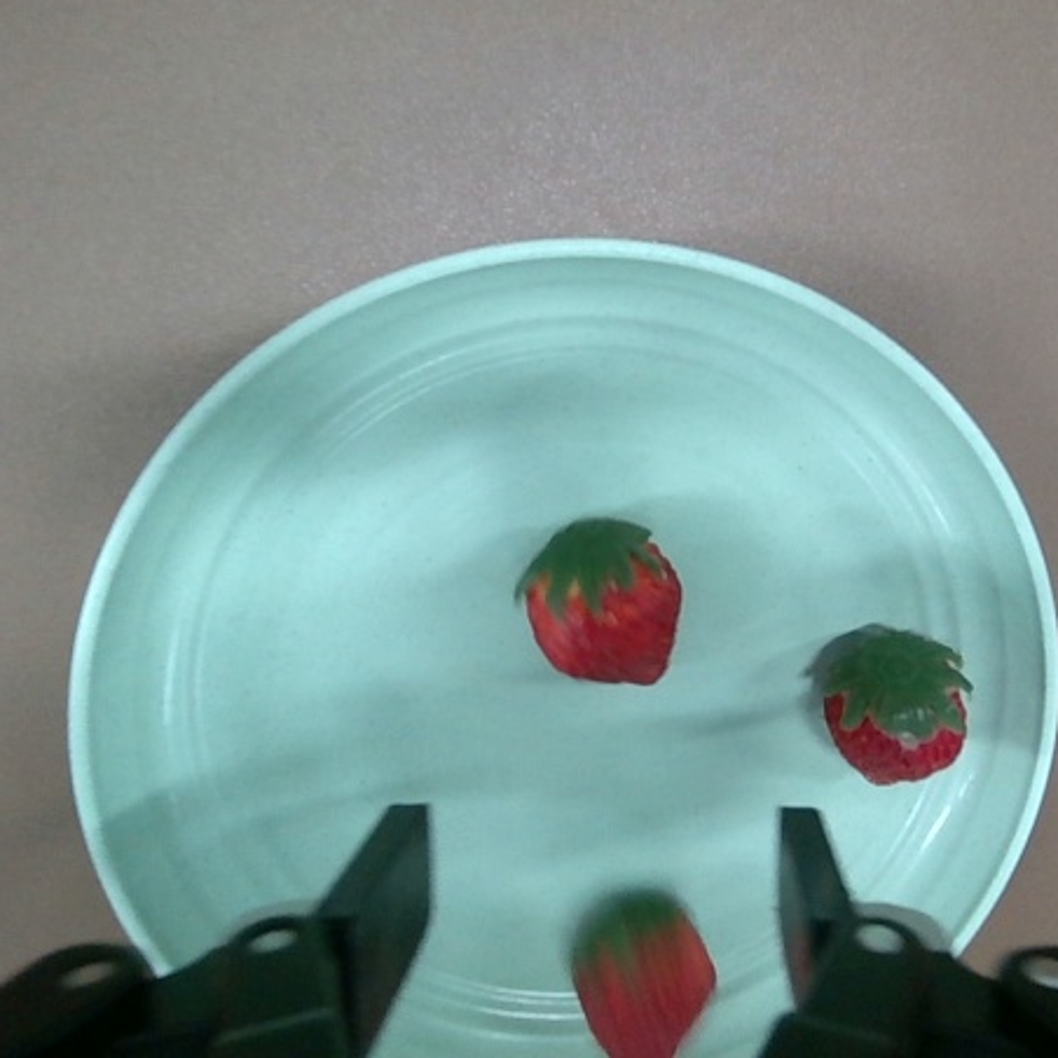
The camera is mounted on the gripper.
**Question:** From what you can see, is the red strawberry at (602, 591) narrow enough to fit between fingers opened to 1.6 centimeters?
**Answer:** no

**Question:** If the plate at (307, 654) stays put, which way does the red strawberry at (602, 591) go to reach it, right or left?
**Answer:** left

